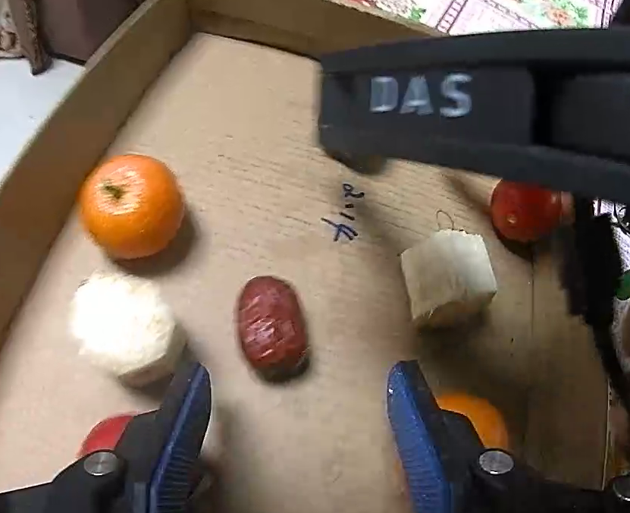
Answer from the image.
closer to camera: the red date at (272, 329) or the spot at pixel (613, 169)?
The red date at (272, 329) and the spot at pixel (613, 169) differ in depth, and the closer of them is the spot at pixel (613, 169).
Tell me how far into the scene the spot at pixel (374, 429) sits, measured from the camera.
The distance from the camera to the spot at pixel (374, 429) is 14.5 centimeters.
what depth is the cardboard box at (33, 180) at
In this image, the depth of the cardboard box at (33, 180) is roughly 14.0 centimeters.
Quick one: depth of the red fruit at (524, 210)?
From the viewpoint of this photo, the red fruit at (524, 210) is 17.6 centimeters away.
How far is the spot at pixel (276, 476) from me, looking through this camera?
The camera sees the spot at pixel (276, 476) at a depth of 13.3 centimeters.
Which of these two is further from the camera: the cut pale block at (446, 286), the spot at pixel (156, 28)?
Out of the cut pale block at (446, 286) and the spot at pixel (156, 28), the one further from the camera is the spot at pixel (156, 28).
